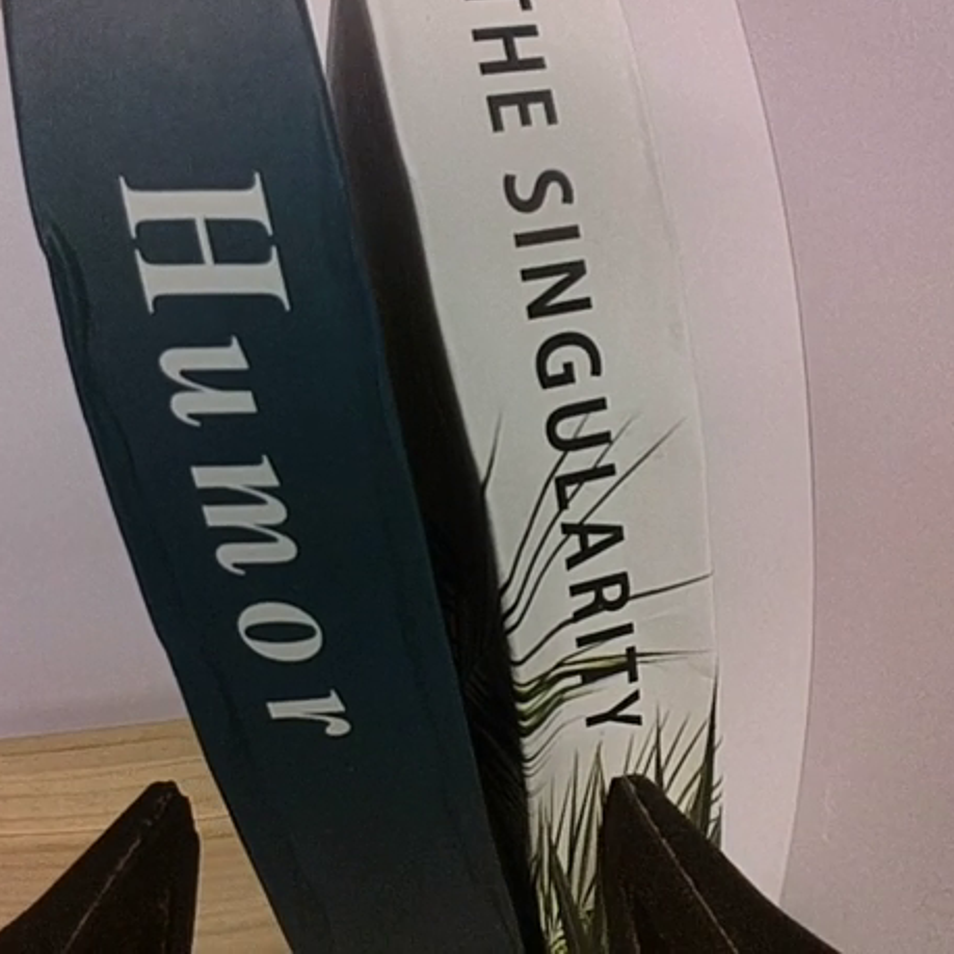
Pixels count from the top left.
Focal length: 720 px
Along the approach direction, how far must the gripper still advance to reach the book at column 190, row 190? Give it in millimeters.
27 millimeters.
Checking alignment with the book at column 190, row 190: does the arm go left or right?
Left.
